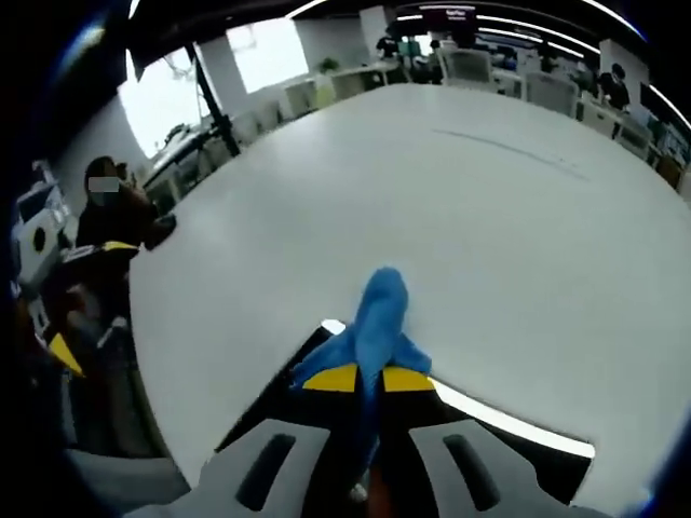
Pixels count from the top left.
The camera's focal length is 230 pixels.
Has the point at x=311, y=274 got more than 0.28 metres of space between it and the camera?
nope
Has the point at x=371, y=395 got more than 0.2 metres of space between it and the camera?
nope
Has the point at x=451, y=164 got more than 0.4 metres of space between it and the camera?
nope
